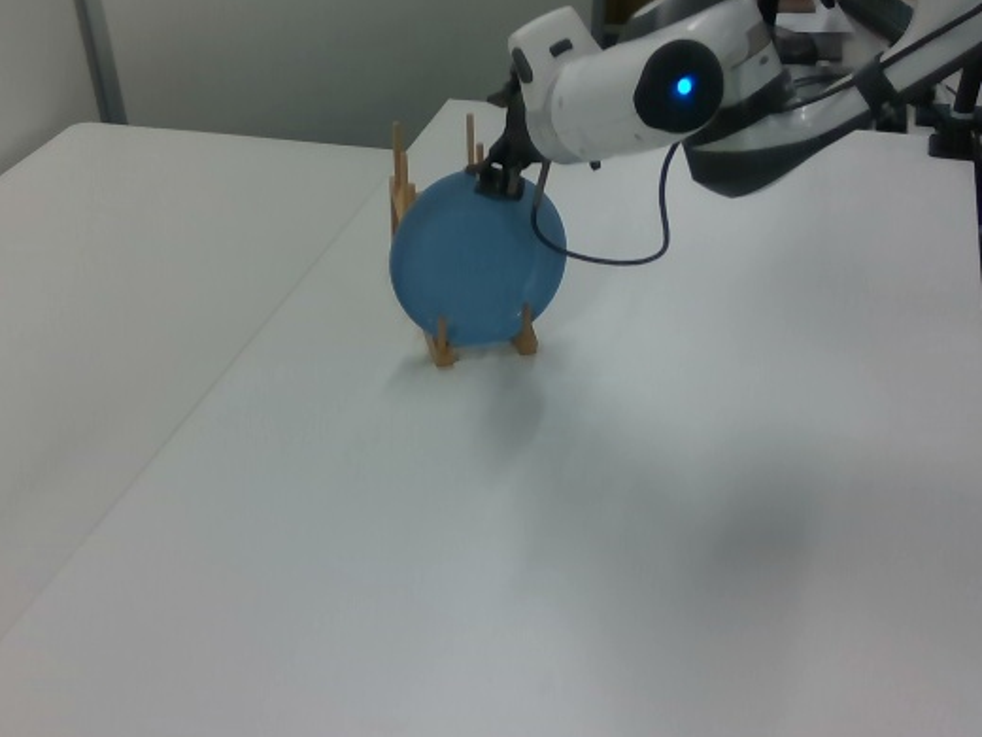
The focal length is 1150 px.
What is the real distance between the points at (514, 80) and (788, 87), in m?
0.294
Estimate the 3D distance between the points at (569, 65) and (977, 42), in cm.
31.2
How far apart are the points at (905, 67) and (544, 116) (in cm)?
28.4
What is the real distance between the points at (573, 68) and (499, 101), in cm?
21.7
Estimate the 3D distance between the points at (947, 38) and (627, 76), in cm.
24.0
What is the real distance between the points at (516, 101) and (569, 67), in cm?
8.9
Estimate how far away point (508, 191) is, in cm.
111.1
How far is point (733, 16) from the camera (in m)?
0.918
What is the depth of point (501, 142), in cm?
111.6
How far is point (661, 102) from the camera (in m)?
0.878
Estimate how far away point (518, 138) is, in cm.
106.6
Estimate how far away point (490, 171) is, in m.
1.158
